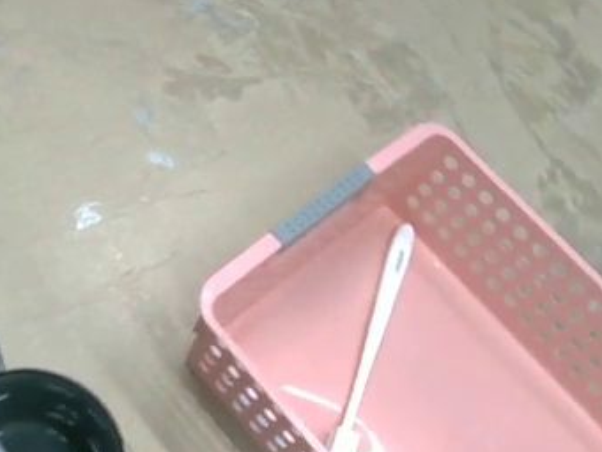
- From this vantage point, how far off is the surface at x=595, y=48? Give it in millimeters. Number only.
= 722
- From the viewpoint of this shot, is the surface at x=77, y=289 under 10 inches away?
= No.
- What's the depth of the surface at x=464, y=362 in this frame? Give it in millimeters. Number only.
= 528
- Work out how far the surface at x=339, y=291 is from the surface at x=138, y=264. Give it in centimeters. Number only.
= 13.3
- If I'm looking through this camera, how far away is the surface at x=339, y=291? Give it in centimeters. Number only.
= 52.2
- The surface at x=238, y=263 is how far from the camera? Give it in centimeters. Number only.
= 41.2
